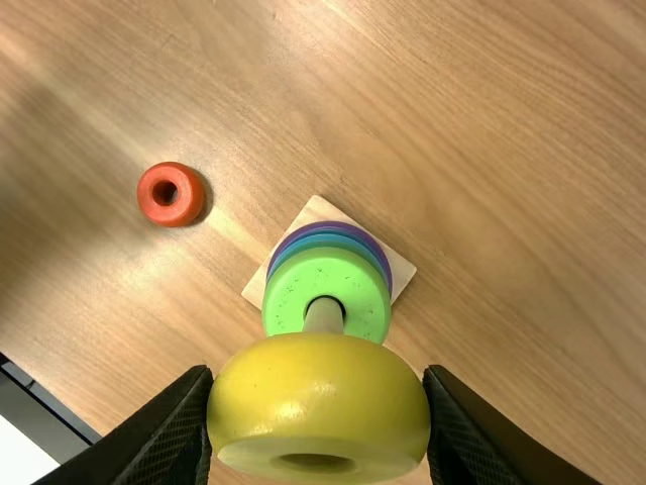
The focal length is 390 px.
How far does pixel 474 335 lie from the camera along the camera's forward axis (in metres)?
0.276

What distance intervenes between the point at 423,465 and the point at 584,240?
196 mm

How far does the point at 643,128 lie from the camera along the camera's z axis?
263 mm

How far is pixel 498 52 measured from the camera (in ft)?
0.862

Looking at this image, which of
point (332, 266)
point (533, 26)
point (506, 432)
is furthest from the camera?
point (533, 26)

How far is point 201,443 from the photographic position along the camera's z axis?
3.40 inches

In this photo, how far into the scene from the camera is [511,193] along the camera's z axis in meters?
0.269

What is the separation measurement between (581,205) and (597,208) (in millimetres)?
11

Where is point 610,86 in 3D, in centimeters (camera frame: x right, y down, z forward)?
(19.8, -10.7, 26.1)

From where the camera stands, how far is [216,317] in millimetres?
281

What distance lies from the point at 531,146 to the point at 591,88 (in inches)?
2.16

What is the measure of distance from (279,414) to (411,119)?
0.778ft

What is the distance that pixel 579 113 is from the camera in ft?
0.864

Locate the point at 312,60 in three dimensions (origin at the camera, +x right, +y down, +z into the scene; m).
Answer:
(-0.003, -0.126, 0.268)

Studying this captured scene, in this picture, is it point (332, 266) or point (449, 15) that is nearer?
point (332, 266)

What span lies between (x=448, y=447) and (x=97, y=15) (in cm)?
33.1

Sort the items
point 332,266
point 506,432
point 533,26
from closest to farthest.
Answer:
point 506,432 < point 332,266 < point 533,26

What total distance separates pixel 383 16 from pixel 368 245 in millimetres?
161

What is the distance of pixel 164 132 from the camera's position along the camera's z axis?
274 millimetres

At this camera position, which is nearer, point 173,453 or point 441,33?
point 173,453

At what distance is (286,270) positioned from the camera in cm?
15.9

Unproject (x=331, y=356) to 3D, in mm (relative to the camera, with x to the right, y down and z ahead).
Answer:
(3, 23, 80)

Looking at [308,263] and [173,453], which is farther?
[308,263]
